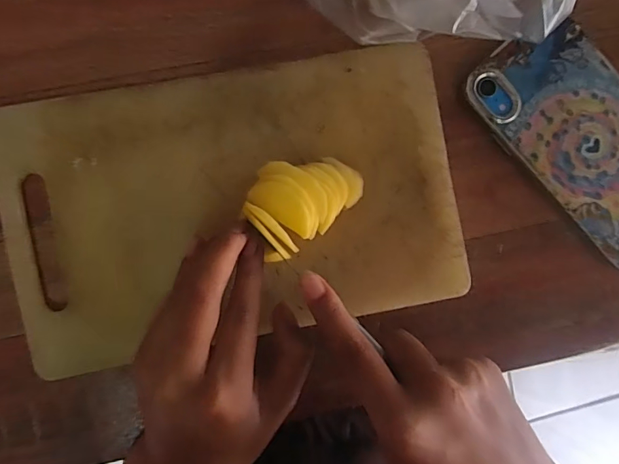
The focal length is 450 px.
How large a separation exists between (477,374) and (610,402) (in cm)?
129.6

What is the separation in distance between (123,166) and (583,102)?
0.26 meters

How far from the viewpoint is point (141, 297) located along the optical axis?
24.6 cm

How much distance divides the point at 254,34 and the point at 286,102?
43mm

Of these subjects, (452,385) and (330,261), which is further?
(330,261)

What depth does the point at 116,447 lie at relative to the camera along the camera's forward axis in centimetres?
25.7

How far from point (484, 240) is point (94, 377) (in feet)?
0.78

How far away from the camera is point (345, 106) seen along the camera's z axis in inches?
9.93

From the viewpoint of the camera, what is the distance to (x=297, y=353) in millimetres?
223

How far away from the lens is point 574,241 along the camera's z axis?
26.9cm

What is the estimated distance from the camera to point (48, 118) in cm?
24.3

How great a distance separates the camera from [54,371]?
247 millimetres

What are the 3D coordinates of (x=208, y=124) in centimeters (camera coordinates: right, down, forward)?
(-5.5, -5.9, 24.8)

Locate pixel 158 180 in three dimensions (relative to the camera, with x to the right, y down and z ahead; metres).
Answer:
(-0.082, -0.028, 0.246)

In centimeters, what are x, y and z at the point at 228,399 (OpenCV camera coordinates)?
(-3.4, 7.0, 19.0)

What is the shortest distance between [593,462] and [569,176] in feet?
4.50

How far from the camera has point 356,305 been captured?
25.8cm

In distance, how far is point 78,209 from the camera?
24.4cm

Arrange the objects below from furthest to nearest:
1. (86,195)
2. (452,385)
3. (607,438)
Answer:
(607,438) → (86,195) → (452,385)

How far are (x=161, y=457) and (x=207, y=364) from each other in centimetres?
7.0

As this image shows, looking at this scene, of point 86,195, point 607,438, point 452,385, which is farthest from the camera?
point 607,438

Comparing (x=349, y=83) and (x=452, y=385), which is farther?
(x=349, y=83)
